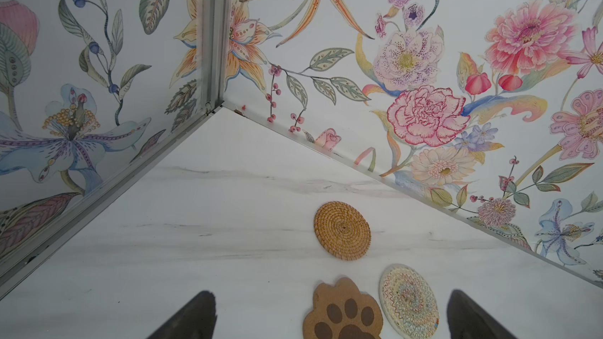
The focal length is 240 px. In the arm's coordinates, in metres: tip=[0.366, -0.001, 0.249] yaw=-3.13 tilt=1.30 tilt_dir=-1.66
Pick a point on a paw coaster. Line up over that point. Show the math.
Paw coaster: at (343, 323)
Going straight down, the gripper lands: below the image
Gap right in the image ≈ 0.109 m
Gap up in the image ≈ 0.069 m
Image right, in the arm's axes = (cos(yaw), sin(yaw)) = (cos(-3.13), sin(-3.13)) = (-1.000, -0.012)
Image up, in the arm's axes = (-sin(yaw), cos(yaw)) = (0.012, -1.000)
Move = gap right * image right + gap up * image up = 0.109 * (-1.000, -0.012) + 0.069 * (0.012, -1.000) = (-0.108, -0.070) m
New position = tip + move = (0.366, -0.001) + (-0.108, -0.070) = (0.258, -0.071) m
Length of the move = sqrt((-0.108)^2 + (-0.070)^2) = 0.129 m
Already lined up (within 0.02 m)? 0.129 >= 0.02, so no
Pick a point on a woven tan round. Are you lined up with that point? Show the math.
Woven tan round: at (340, 225)
Going straight down, the gripper lands: below the image
Gap right in the image ≈ 0.110 m
Gap up in the image ≈ 0.214 m
Image right, in the arm's axes = (cos(yaw), sin(yaw)) = (cos(-3.13), sin(-3.13)) = (-1.000, -0.012)
Image up, in the arm's axes = (-sin(yaw), cos(yaw)) = (0.012, -1.000)
Move = gap right * image right + gap up * image up = 0.110 * (-1.000, -0.012) + 0.214 * (0.012, -1.000) = (-0.107, -0.215) m
New position = tip + move = (0.366, -0.001) + (-0.107, -0.215) = (0.259, -0.216) m
Length of the move = sqrt((-0.107)^2 + (-0.215)^2) = 0.240 m
Lined up (within 0.02 m)? 0.240 >= 0.02, so no
